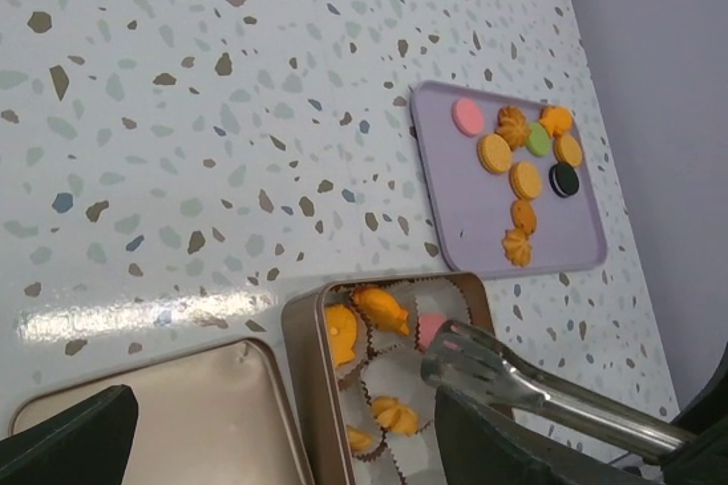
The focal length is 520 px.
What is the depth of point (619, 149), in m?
0.769
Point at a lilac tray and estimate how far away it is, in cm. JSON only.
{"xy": [469, 198], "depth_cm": 57.0}
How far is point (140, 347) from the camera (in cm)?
35.9
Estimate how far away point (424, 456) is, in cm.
45.1
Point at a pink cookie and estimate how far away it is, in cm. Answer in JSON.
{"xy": [466, 114], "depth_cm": 58.5}
